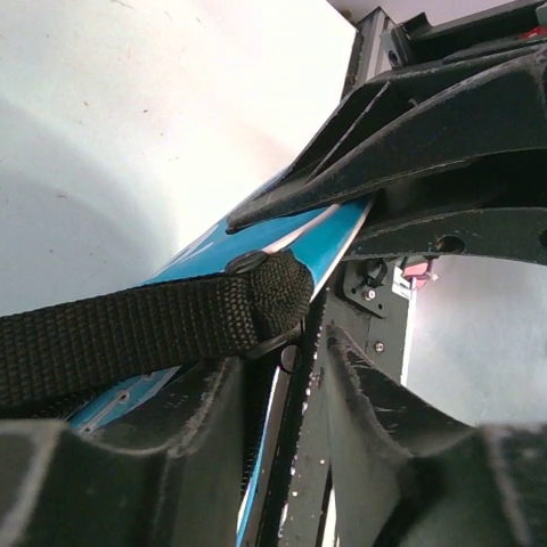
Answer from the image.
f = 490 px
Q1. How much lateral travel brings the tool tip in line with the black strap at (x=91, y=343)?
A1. 42 millimetres left or so.

